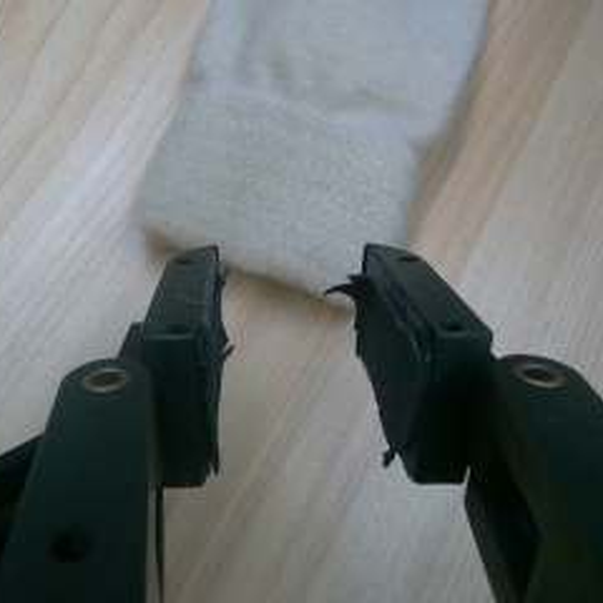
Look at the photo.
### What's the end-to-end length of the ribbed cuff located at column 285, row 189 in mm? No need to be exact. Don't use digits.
Seventy-three millimetres.

